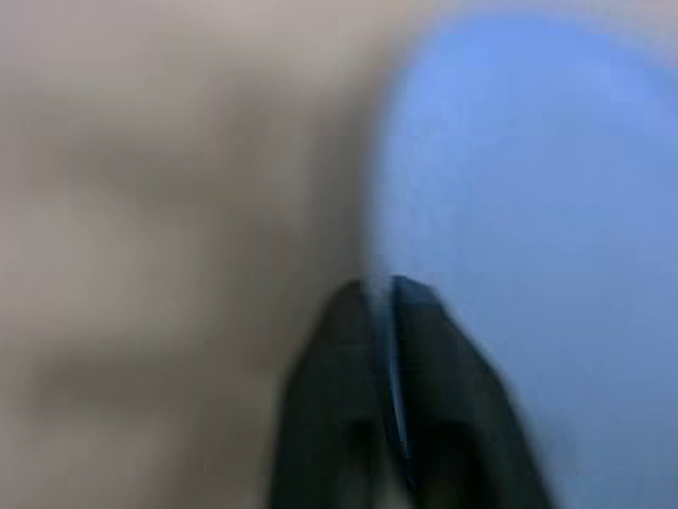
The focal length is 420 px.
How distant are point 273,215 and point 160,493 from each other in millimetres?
66

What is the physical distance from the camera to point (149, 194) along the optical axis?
0.335 feet

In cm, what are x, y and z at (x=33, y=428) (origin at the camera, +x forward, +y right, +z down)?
(7.8, -5.8, 3.3)

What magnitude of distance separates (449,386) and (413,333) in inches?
0.47

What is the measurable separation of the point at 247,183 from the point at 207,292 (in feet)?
0.10

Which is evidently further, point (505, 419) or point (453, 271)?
point (453, 271)

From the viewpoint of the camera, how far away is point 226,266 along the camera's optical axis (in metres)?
0.10

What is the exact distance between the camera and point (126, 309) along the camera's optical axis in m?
0.09

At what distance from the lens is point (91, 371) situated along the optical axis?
0.09m

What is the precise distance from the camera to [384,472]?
6.6cm

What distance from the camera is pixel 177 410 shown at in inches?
3.38

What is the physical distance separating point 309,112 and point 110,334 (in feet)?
0.26

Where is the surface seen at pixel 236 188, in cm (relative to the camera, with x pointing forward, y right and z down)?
(10.9, -2.7, -1.8)

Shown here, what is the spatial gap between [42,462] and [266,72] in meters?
0.11

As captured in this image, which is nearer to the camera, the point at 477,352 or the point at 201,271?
the point at 477,352

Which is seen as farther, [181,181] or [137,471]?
[181,181]

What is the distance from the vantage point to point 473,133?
0.417 ft

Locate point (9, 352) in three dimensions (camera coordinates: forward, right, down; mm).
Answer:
(82, -65, 19)

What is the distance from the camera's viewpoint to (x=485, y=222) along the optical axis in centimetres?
11.8

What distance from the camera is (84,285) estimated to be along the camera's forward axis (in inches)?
3.56

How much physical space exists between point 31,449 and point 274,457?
0.170ft
